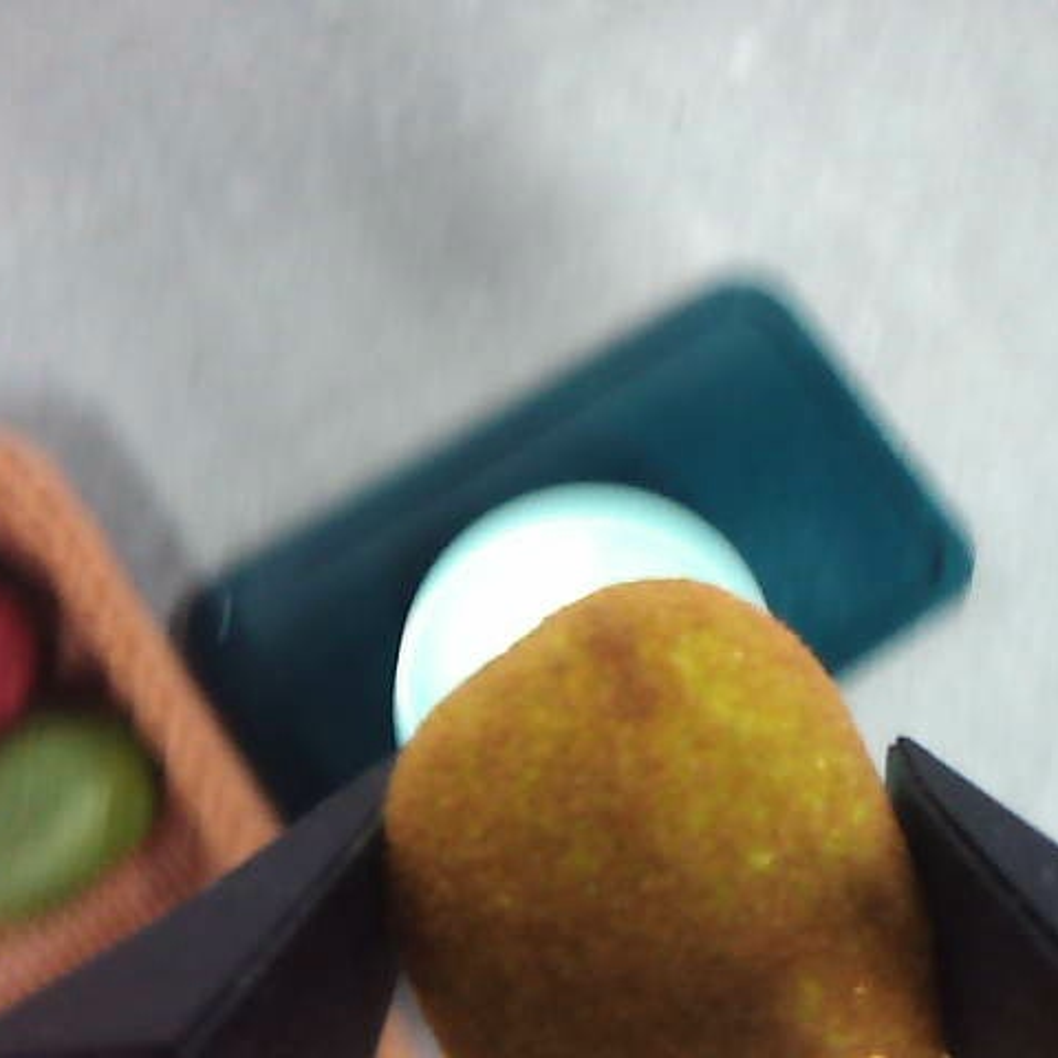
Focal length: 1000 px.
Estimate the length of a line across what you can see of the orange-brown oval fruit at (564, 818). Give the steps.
Physical size ≈ 5.4 cm
Endpoints: (384, 818), (895, 818)
Size in pixels = 895 − 384 = 511 px
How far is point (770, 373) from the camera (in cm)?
41.0
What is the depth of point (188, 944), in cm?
8.0
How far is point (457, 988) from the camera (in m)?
0.094
